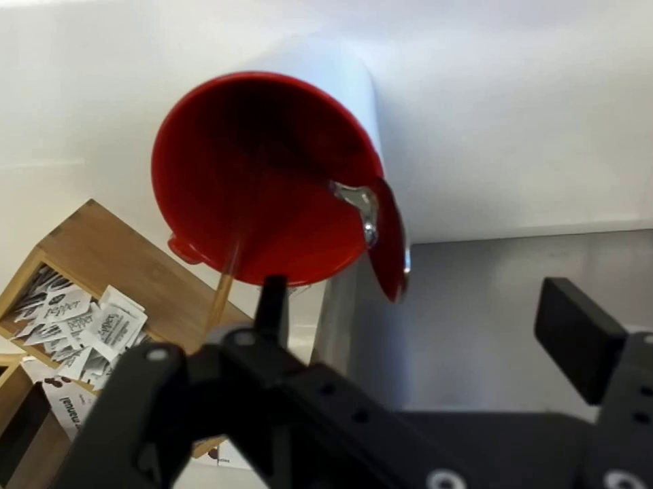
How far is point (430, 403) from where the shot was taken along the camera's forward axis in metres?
0.215

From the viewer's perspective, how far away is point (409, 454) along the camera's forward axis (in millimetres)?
74

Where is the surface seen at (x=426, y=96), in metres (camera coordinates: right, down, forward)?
(0.054, -0.080, 0.271)

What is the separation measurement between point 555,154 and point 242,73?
19.2 cm

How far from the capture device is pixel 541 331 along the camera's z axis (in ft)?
0.525

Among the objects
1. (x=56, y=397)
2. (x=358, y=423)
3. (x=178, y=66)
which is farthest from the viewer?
(x=56, y=397)

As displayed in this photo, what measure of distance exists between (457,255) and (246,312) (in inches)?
6.38

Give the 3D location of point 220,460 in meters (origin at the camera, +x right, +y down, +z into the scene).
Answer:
(-0.102, 0.209, 0.479)

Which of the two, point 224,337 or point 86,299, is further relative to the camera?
point 86,299

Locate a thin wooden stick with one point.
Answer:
(224, 278)

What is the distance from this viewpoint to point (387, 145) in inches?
11.36

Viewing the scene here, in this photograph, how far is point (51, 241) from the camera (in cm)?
29.4

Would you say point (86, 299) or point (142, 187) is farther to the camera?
point (142, 187)

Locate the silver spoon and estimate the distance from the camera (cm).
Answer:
(389, 238), 16.1 cm

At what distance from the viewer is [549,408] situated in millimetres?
203

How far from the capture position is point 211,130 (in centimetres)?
21.8

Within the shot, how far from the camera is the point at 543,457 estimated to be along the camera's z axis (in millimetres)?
84

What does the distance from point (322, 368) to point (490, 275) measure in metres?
0.205

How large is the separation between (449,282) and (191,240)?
149mm
